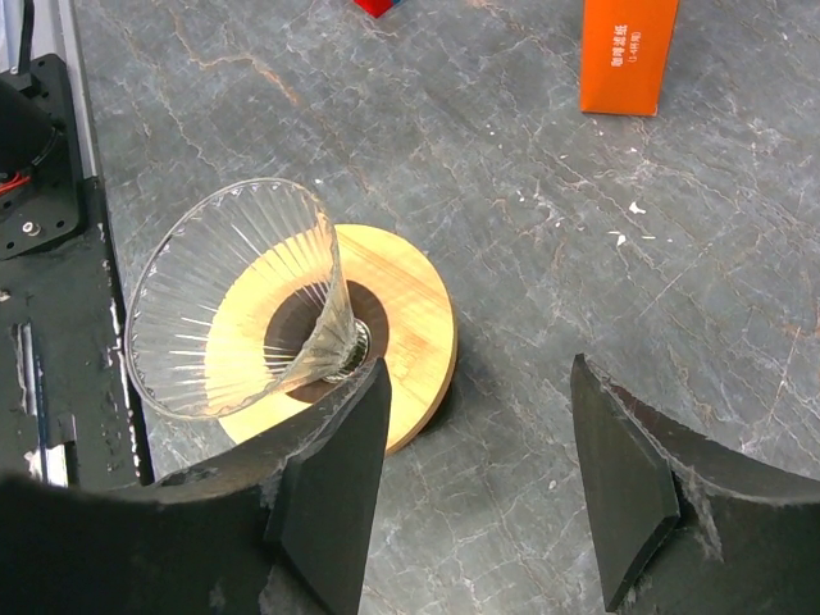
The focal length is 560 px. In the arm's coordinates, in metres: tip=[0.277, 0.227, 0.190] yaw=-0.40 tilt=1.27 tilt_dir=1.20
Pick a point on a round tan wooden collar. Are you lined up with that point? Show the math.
Round tan wooden collar: at (399, 297)
Going straight down, the gripper lands at: (520, 456)
Offset right in the picture: about -0.049 m
Offset up in the picture: about 0.061 m
Picture right, in the arm's axes = (cos(yaw), sin(yaw)) = (cos(-0.40), sin(-0.40)) = (0.921, -0.389)
Picture up, in the arm's axes = (-sin(yaw), cos(yaw)) = (0.389, 0.921)
Move = offset right * picture right + offset up * picture up = -0.049 * (0.921, -0.389) + 0.061 * (0.389, 0.921) = (-0.021, 0.075) m
Target = tip + move = (0.277, 0.227) + (-0.021, 0.075) = (0.256, 0.302) m
Distance to move = sqrt((-0.021)^2 + 0.075^2) = 0.078 m
Lined up (within 0.02 m)? 0.078 >= 0.02, so no
